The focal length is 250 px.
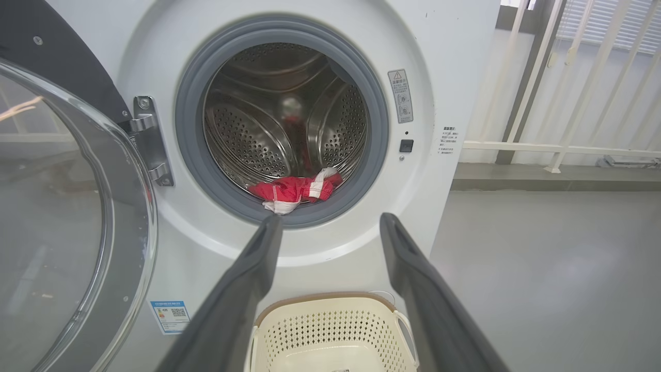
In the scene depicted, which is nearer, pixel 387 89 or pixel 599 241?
pixel 387 89

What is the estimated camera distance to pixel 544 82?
125.6 cm

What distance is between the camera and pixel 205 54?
33.1cm

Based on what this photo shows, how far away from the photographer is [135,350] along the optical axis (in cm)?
53.6

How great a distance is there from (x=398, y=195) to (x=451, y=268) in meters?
0.496

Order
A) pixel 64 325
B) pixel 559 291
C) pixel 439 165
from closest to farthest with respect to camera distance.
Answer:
pixel 64 325, pixel 439 165, pixel 559 291

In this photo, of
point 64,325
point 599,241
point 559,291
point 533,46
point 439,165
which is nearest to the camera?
point 64,325

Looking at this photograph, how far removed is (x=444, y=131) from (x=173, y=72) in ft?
1.368

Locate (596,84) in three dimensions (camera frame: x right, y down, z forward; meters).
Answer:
(1.407, -0.511, 1.233)

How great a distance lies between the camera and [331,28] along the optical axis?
33.7cm

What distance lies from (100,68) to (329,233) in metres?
0.414

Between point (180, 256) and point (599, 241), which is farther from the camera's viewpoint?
point (599, 241)

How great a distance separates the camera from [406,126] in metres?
0.415

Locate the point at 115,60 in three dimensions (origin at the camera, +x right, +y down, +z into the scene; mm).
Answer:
(-281, -157, 311)

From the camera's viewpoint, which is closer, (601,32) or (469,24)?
(469,24)

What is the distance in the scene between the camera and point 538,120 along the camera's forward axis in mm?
1342

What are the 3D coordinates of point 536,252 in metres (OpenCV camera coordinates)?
(0.749, 0.260, 0.878)

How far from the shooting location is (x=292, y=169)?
0.794 meters

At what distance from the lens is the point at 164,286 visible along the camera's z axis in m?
0.486

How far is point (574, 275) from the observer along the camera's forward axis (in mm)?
774

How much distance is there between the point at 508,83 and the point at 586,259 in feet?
2.996

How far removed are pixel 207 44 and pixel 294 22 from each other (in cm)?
12.1

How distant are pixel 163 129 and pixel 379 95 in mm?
333
